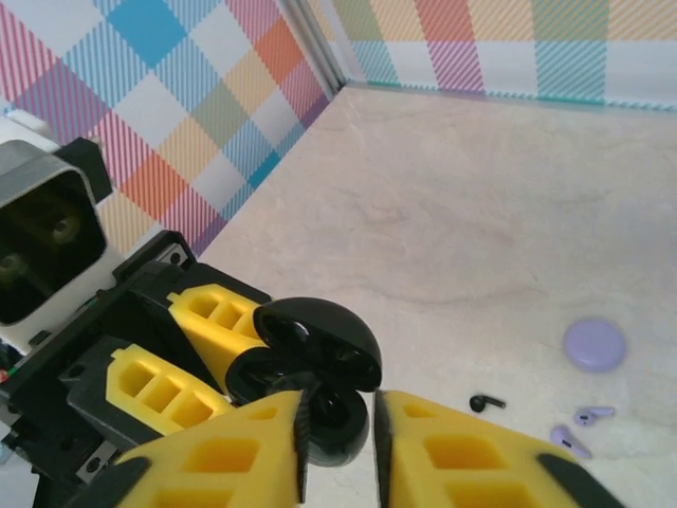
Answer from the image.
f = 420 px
If the image were rotated 180 degrees, which side of the lid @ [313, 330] would the lavender earbud @ [563, 434] be on, left or right?
(A) right
(B) left
B
If I poke the left side of the lavender earbud @ [563, 434], as seen in the image, does it move closer to the lid?
(A) no
(B) yes
A
If you faced the camera, which of your ears, right or left, would be farther from the small black earbud @ [478, 401]?
(A) left
(B) right
B
Which of the lid or the lavender earbud @ [563, 434] would a ball rolled straight from the camera at constant speed hit first, if aimed at each in turn?
(A) the lid
(B) the lavender earbud
A
